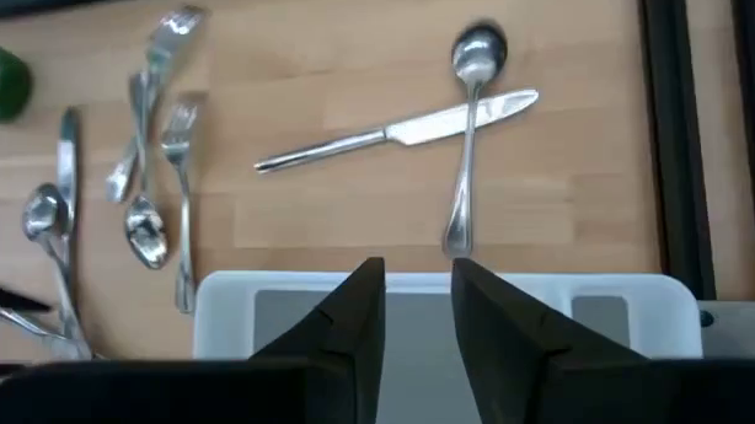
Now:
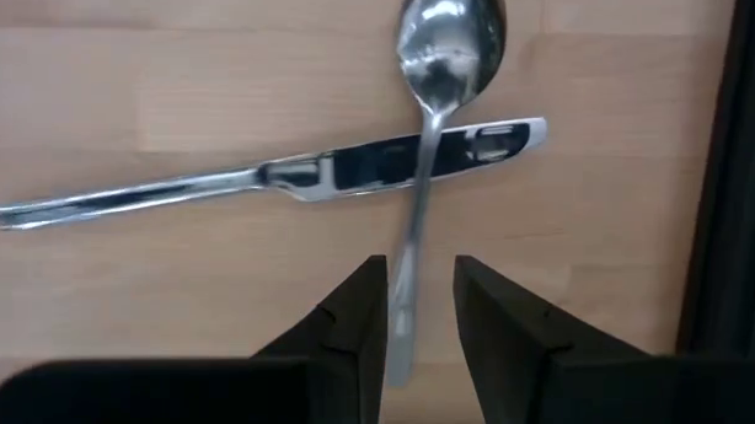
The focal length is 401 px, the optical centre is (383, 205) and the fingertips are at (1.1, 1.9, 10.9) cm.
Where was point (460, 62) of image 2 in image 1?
[484, 67]
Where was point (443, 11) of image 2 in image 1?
[474, 46]
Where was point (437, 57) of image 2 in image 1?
[472, 66]
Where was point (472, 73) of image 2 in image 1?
[491, 69]
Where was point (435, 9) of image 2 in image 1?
[470, 46]
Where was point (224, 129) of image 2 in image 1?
[366, 113]
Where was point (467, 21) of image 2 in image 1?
[486, 46]
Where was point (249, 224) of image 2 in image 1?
[377, 162]
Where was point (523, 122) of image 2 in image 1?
[524, 94]
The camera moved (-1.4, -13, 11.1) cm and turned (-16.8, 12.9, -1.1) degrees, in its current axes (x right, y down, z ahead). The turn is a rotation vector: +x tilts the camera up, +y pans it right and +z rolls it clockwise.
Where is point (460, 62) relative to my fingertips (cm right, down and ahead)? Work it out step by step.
In image 1: (484, 67)
Lens distortion: small
With the camera's turn undone = (484, 67) rotated by (16.8, -12.9, 1.1) degrees = (404, -75)
Disparity in y = -75 − 62 = -137 px
Pixels from centre = -75 − 205 = -280 px
Depth = (focal length × move down − pixels from centre × move ahead) / disparity = (401 × (-13) − (-280) × 11.1) / (-137) = (-5213 − (-3108)) / (-137) = -2105 / (-137) = 15.4 cm
Right of the camera = (x − centre x) × depth / focal length = (460 − 383) × 15.4 / 401 = 3.0 cm
Down from the camera = (y − centre y) × depth / focal length = (62 − 205) × 15.4 / 401 = -5.5 cm
Offset = (right, down, depth) − fingertips = (3.0, -5.5, 15.4) − (1.1, 1.9, 10.9) = (1.9, -7.4, 4.5) cm
Between the fingers? no
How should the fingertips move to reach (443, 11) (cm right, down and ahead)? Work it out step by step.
In image 1: (474, 46)
Lens distortion: small
With the camera's turn undone = (474, 46) rotated by (16.8, -12.9, 1.1) degrees = (394, -104)
Disparity in y = -104 − 11 = -115 px
Pixels from centre = -104 − 205 = -309 px
Depth = (focal length × move down − pixels from centre × move ahead) / disparity = (401 × (-13) − (-309) × 11.1) / (-115) = (-5213 − (-3429.9)) / (-115) = -1783.1 / (-115) = 15.5 cm
Right of the camera = (x − centre x) × depth / focal length = (443 − 383) × 15.5 / 401 = 2.3 cm
Down from the camera = (y − centre y) × depth / focal length = (11 − 205) × 15.5 / 401 = -7.5 cm
Offset = (right, down, depth) − fingertips = (2.3, -7.5, 15.5) − (1.1, 1.9, 10.9) = (1.2, -9.4, 4.6) cm
Between the fingers? no
